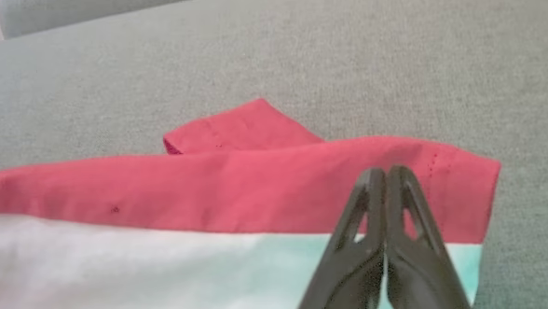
Of the spot at pixel x=495, y=246 and the spot at pixel x=293, y=253, which is a longer way from the camera? -> The spot at pixel x=495, y=246
Guess how far the spot at pixel x=397, y=118 is from the lens. Round it. -> 0.21 meters
Is the spot at pixel x=143, y=203 at less than 0.21 meters from the camera? Return a boolean. -> True
Of the spot at pixel x=90, y=63 and the spot at pixel x=232, y=60, which sits deeper in the scene? -> The spot at pixel x=90, y=63
Not the pixel distance, the real one: how far is the spot at pixel x=293, y=253 from the spot at pixel x=125, y=60? Round it. -> 0.25 meters
